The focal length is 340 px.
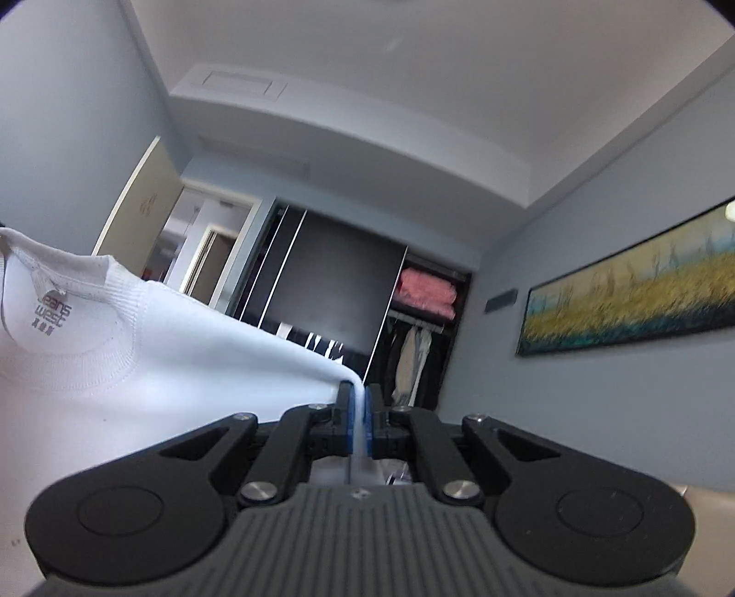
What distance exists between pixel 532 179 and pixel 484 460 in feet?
7.877

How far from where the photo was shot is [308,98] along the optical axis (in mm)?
1919

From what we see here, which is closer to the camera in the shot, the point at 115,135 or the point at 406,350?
the point at 115,135

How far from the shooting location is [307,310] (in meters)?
2.678

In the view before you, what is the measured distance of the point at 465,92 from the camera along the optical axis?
1.673m

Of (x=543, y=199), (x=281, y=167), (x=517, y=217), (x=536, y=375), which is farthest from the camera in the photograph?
(x=281, y=167)

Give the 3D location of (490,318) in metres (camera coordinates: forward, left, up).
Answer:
(2.317, -0.893, -0.053)

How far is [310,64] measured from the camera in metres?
1.779

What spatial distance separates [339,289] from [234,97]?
5.479 feet

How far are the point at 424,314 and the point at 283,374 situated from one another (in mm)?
2831

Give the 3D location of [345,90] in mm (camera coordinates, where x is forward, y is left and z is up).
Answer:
(1955, 120, 1466)

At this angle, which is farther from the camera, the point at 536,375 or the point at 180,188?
the point at 180,188

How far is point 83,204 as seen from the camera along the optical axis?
5.061ft

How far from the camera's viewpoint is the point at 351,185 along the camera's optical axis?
2543 millimetres

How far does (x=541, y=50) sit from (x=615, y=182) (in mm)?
752

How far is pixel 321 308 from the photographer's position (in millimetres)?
2694

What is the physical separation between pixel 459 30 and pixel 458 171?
914mm

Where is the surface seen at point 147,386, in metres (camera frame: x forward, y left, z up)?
(0.142, 0.106, -0.037)

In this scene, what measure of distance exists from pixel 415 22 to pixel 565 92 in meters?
0.878

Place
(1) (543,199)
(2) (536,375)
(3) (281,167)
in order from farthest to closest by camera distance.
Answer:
(3) (281,167), (1) (543,199), (2) (536,375)

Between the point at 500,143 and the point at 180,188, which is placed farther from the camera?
the point at 180,188

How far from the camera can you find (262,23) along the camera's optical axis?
146.5 centimetres

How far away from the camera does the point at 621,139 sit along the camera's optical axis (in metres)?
1.123
